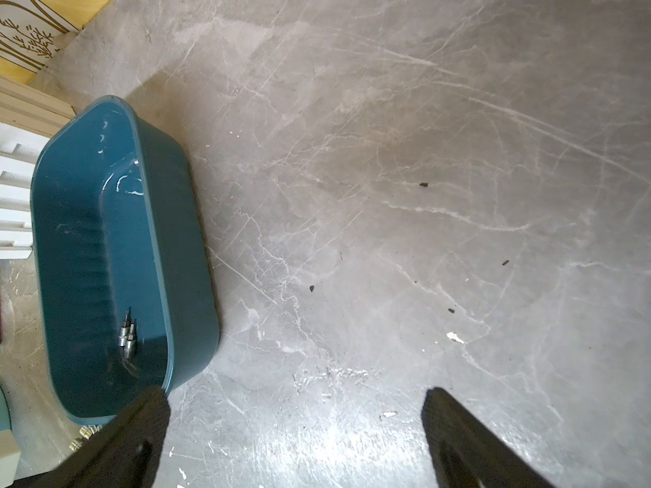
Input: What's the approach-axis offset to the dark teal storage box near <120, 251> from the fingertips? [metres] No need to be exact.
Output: 0.21
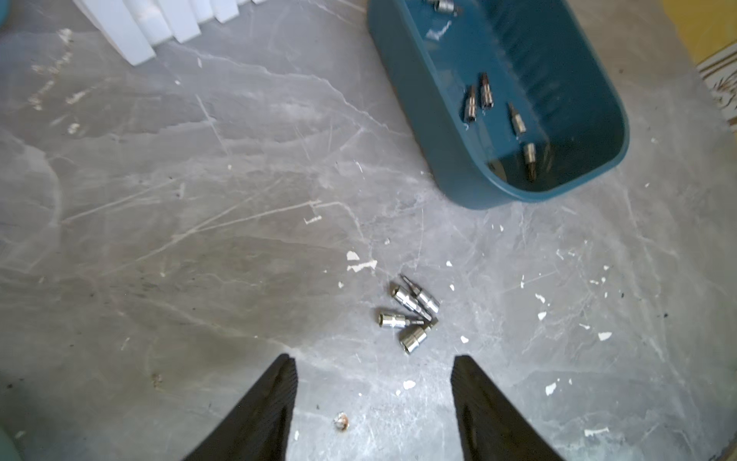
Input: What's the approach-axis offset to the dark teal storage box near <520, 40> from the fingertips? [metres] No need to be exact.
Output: 0.25
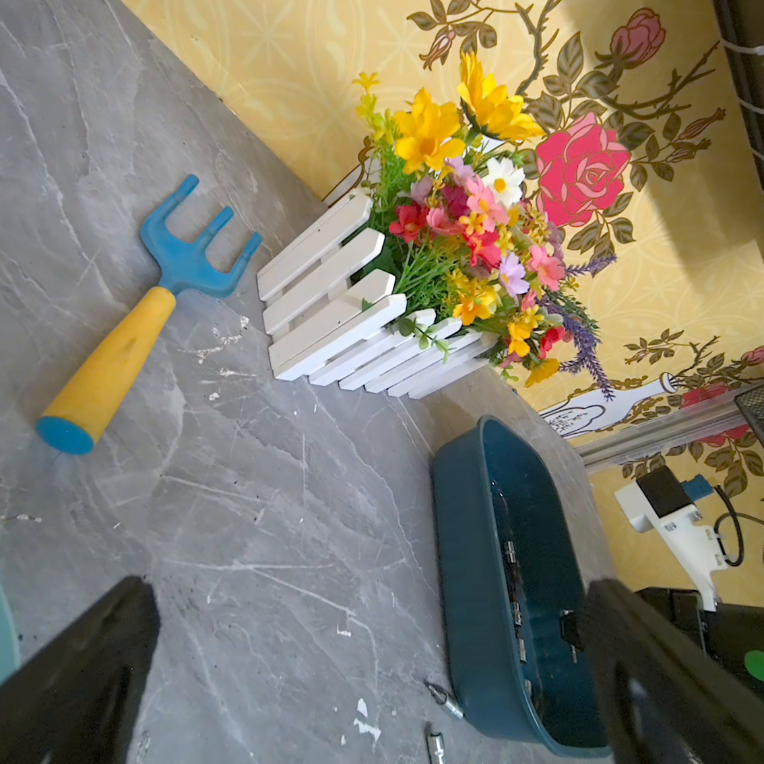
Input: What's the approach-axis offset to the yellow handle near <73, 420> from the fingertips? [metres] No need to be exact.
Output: 0.10
